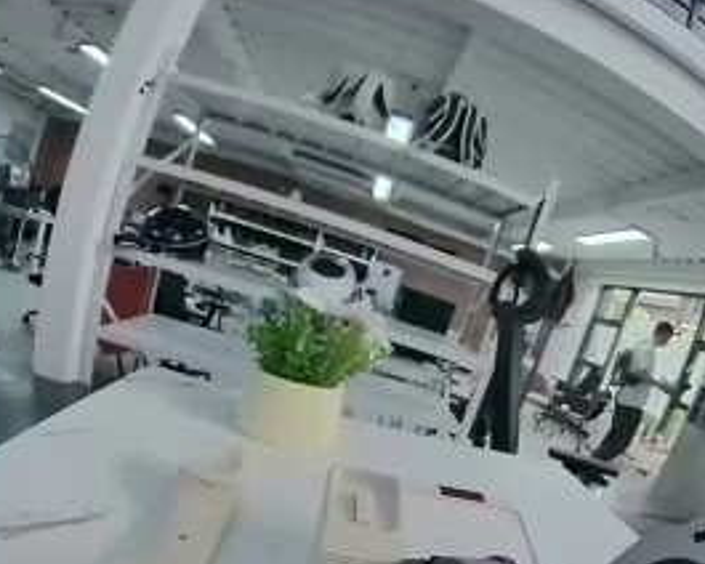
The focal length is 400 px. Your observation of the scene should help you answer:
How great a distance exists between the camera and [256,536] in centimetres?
27.3

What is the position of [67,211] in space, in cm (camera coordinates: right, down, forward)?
(-133.6, -36.5, 177.1)

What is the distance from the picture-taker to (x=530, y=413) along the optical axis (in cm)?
477.5

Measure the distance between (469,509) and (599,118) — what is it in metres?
2.972

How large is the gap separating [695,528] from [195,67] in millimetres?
4798

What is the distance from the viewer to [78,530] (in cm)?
22.4

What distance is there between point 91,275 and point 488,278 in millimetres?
1909

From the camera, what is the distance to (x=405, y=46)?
269.9 centimetres

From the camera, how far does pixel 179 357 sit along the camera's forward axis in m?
1.984

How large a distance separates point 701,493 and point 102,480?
4.170 meters

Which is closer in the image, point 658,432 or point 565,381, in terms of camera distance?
point 658,432

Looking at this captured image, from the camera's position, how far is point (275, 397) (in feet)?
1.430

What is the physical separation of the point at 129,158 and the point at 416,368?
2042 millimetres

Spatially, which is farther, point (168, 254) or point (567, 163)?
point (567, 163)

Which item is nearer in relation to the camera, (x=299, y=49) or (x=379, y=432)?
(x=379, y=432)

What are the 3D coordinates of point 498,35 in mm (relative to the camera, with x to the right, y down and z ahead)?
(677, -1261, 1823)

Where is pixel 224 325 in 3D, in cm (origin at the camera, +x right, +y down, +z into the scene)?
(-141.2, 45.8, 441.8)

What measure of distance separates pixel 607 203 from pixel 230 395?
384.8 cm

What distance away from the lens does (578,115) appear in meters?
2.506

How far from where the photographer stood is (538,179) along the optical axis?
3.821 m

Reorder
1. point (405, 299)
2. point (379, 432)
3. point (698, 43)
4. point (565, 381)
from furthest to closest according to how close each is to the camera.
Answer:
point (565, 381) > point (405, 299) > point (698, 43) > point (379, 432)

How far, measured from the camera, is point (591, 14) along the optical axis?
1626 mm

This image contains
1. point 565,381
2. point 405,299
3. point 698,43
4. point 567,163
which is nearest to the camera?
point 698,43
